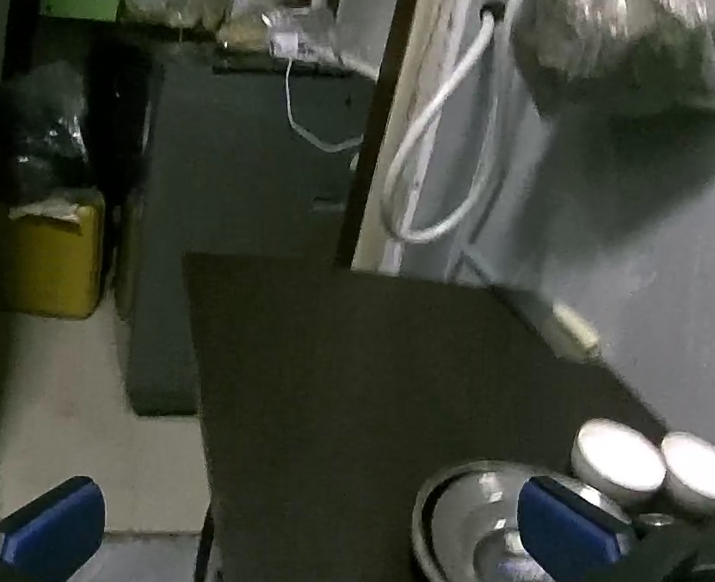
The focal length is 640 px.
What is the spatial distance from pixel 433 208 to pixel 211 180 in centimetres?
52.2

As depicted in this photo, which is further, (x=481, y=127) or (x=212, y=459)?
(x=481, y=127)

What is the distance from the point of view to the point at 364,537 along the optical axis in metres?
0.398

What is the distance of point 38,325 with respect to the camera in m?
1.798

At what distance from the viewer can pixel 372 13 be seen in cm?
159.1

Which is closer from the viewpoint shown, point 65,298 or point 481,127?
point 481,127

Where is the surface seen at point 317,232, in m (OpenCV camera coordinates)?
(-0.092, -0.133, 1.470)

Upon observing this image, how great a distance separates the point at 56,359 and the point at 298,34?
110.1 cm

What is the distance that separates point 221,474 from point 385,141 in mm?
756

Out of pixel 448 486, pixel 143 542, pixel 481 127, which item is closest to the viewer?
pixel 448 486

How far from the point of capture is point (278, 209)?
1.416 metres

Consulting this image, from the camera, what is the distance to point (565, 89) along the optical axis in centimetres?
65.8

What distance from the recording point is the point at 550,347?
0.739 metres

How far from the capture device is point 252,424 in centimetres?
47.8

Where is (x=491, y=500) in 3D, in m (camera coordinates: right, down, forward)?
(0.096, 0.146, 0.430)

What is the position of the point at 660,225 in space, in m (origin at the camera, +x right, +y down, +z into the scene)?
(0.350, -0.078, 0.684)

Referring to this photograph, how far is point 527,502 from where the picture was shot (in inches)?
5.52

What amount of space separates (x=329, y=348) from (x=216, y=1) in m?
1.766

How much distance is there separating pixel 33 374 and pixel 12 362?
0.087m

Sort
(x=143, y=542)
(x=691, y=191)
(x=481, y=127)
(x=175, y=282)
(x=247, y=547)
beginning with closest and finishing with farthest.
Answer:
(x=247, y=547) < (x=691, y=191) < (x=481, y=127) < (x=143, y=542) < (x=175, y=282)

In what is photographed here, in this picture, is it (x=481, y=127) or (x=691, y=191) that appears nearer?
(x=691, y=191)

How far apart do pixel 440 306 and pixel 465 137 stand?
373 millimetres

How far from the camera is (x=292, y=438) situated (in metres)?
0.476
